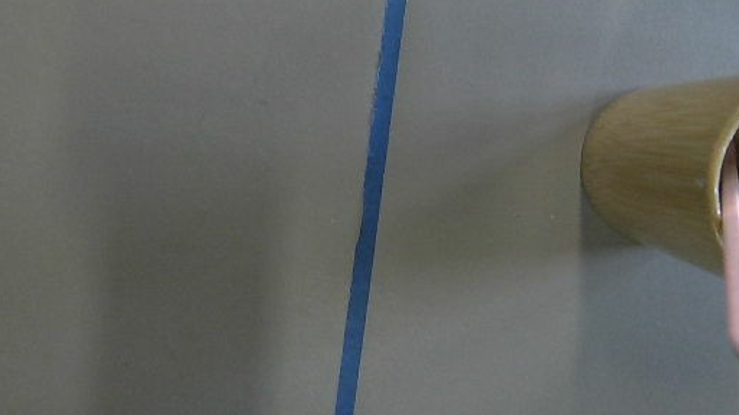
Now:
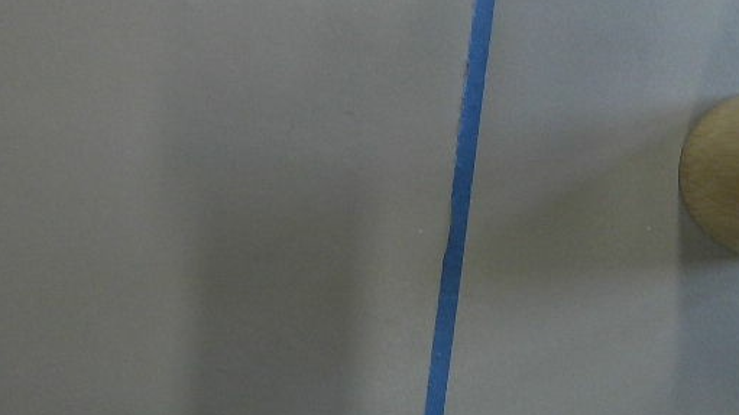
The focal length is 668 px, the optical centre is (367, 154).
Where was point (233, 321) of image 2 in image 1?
[141, 314]
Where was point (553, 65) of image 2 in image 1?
[463, 57]
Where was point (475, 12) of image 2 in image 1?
[387, 3]
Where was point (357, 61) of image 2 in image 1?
[270, 49]
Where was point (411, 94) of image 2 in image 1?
[324, 84]
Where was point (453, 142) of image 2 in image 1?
[365, 132]
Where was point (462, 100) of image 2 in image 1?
[374, 90]
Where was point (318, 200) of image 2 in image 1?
[230, 190]
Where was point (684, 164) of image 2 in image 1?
[586, 154]
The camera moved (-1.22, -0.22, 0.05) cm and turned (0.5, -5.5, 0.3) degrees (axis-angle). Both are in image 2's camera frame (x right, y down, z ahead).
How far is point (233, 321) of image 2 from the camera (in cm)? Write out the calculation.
In image 1: (141, 314)
Lens distortion: small
Without the rotation = (141, 314) rotated by (-0.5, 5.5, -0.3) degrees = (211, 317)
Parallax in x = 211 − 233 = -22 px
Pixels from centre = 211 − 367 = -156 px
Depth = (focal length × move right − pixels from centre × move ahead) ÷ parallax = (668 × (-1.22) − (-156) × 0.05) ÷ (-22) = (-814.96 − (-7.8)) ÷ (-22) = -807.16 ÷ (-22) = 36.7 cm
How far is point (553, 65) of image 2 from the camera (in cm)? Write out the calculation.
In image 1: (463, 57)
Lens distortion: small
Without the rotation = (463, 57) rotated by (-0.5, 5.5, -0.3) degrees = (529, 61)
Parallax in x = 529 − 553 = -24 px
Pixels from centre = 529 − 367 = 162 px
Depth = (focal length × move right − pixels from centre × move ahead) ÷ parallax = (668 × (-1.22) − 162 × 0.05) ÷ (-24) = (-814.96 − 8.1) ÷ (-24) = -823.06 ÷ (-24) = 34.3 cm
